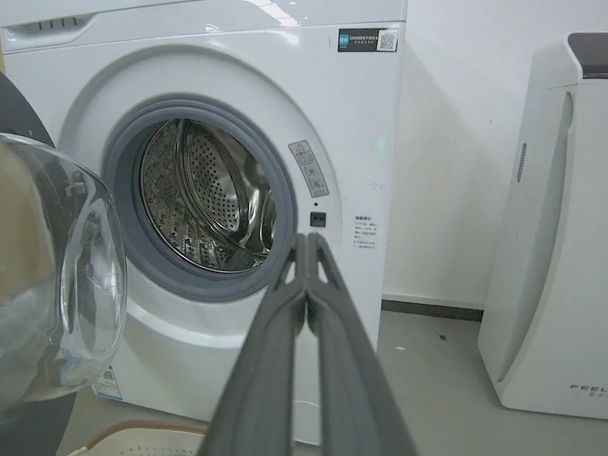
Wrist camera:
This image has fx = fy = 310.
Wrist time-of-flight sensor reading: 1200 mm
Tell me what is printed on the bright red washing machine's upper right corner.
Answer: The machine is white, not red; a dark label with a QR code is there.
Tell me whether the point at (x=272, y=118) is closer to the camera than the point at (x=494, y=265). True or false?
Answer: true
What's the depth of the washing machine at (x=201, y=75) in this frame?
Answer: 41.6 cm
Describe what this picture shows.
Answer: A gripper points toward a white front-loading washing machine with its door open, with a white appliance standing to the right and part of a basket on the grey floor below.
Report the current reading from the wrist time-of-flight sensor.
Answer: The wrist time-of-flight sensor reads 1200 mm.
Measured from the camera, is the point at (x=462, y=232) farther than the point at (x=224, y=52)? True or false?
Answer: true
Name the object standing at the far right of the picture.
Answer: It is a tall white appliance with a dark panel on top and lettering near its base.
